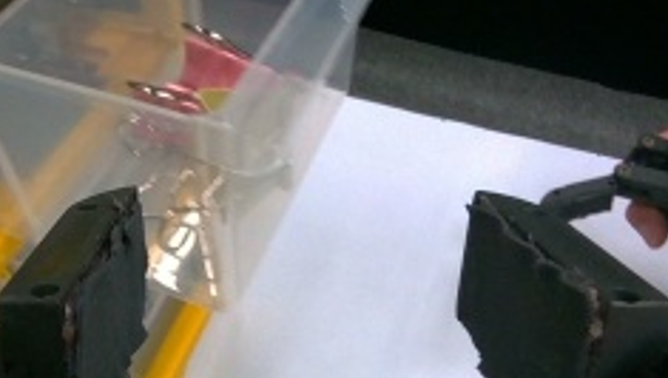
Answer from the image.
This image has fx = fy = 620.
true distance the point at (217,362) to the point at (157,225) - 0.262 meters
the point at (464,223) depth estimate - 0.486 meters
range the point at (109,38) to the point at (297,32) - 0.080 meters
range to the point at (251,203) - 0.161 meters
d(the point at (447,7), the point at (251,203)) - 1.306 meters
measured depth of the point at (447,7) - 1.380 meters
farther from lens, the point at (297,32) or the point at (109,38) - The point at (109,38)
